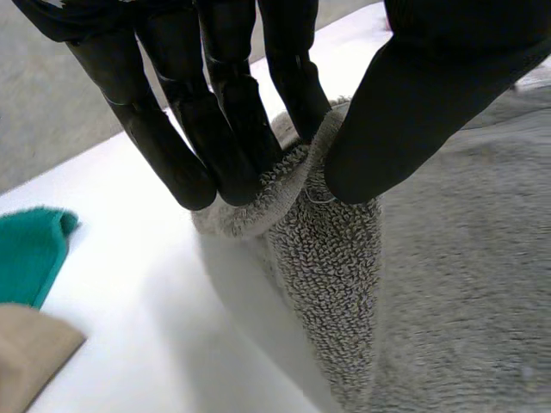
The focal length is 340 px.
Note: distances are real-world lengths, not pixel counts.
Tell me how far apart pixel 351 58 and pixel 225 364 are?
0.522 m

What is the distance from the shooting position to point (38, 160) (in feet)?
1.852

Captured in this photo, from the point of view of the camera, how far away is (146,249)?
30.6 cm

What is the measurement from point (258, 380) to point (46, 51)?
1.930 feet

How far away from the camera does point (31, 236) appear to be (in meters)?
0.342

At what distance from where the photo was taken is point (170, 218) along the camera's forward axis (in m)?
0.334

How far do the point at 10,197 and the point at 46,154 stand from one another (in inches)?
3.52

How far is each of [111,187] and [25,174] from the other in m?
0.242

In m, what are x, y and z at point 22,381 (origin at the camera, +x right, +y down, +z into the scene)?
(-0.163, 0.111, 0.215)

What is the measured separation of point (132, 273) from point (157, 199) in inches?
4.27

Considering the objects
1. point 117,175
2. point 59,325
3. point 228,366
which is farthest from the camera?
point 117,175

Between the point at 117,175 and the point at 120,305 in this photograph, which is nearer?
the point at 120,305

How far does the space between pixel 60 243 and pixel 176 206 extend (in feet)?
0.393

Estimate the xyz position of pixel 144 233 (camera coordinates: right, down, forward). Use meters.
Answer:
(-0.128, 0.024, 0.327)

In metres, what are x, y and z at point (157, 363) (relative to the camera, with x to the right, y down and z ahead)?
(-0.075, 0.098, 0.212)

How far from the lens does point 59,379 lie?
22.3 cm

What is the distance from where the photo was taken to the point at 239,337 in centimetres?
21.0

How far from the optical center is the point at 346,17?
79.2 centimetres

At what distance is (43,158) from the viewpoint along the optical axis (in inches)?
22.35

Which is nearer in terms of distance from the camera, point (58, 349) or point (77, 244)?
point (58, 349)

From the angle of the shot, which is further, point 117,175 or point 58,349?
point 117,175

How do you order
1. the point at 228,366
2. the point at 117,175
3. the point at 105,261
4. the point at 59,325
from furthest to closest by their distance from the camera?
1. the point at 117,175
2. the point at 105,261
3. the point at 59,325
4. the point at 228,366

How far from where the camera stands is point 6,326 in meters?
0.239
